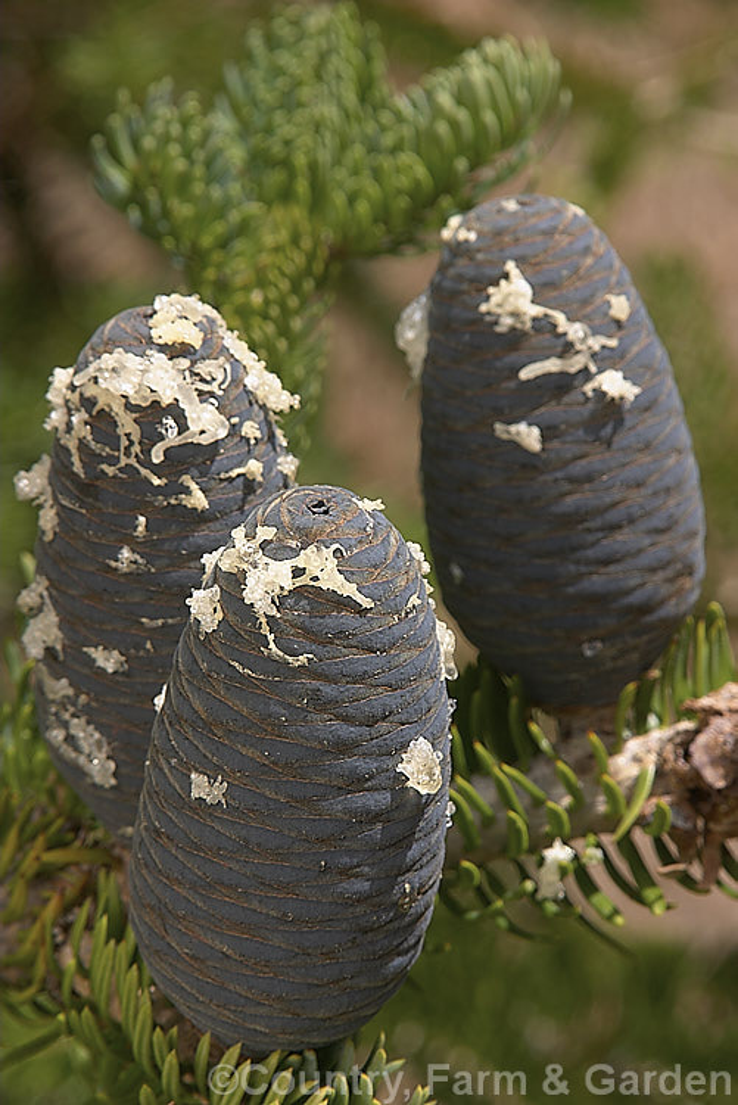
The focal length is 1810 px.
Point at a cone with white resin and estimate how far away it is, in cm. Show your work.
Pixel: (298, 778)
Endpoints: (258, 1052), (333, 491)
Apparent span = sqrt((333 - 258)^2 + (1052 - 491)^2) = 566 px
Physical span ≈ 7.9 cm
Distance from the camera = focal length * physical span / apparent span = 1810 * 7.9 / 566 = 25.3 cm
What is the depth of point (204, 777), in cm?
25.3
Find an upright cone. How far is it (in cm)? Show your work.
Pixel: (136, 525)
Endpoints: (74, 786), (193, 299)
Apparent span = sqrt((193 - 74)^2 + (786 - 299)^2) = 501 px
Physical span ≈ 7.6 cm
Distance from the camera = focal length * physical span / apparent span = 1810 * 7.6 / 501 = 27.5 cm
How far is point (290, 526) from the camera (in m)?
0.242
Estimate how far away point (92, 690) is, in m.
0.290
